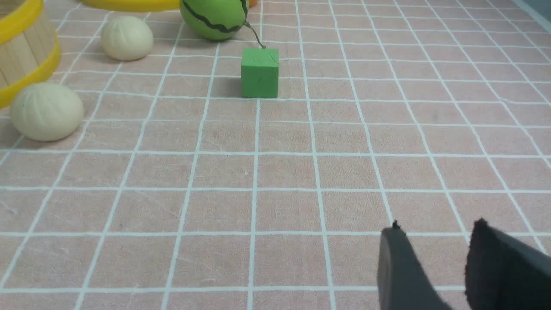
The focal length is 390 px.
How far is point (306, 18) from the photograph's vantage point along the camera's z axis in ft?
1.779

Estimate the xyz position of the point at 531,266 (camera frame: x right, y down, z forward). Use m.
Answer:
(0.055, 0.023, 0.087)

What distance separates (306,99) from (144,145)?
0.536ft

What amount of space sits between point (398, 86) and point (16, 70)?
38.0cm

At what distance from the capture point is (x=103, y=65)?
1.418 feet

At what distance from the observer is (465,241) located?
0.903ft

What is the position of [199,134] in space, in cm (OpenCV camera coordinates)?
(-7.6, -2.5, 35.1)

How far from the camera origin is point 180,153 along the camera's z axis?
33.1 cm

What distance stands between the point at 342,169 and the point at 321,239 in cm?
7.4

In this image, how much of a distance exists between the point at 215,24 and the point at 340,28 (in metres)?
0.172

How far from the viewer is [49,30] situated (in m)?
0.412

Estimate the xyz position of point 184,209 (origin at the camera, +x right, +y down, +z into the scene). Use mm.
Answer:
(-73, 35, 287)

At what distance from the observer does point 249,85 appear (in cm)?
38.7

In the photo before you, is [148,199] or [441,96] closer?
[148,199]

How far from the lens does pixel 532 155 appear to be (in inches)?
13.61

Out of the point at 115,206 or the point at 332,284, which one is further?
the point at 115,206

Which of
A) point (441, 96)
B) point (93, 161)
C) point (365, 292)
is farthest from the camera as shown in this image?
point (441, 96)

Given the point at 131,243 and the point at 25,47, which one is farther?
the point at 25,47

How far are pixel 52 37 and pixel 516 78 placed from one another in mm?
511

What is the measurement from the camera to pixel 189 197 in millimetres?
295

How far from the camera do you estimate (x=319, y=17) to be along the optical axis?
1.800ft

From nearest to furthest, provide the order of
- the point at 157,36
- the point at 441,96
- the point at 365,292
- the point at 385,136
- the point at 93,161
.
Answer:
the point at 365,292
the point at 93,161
the point at 385,136
the point at 441,96
the point at 157,36
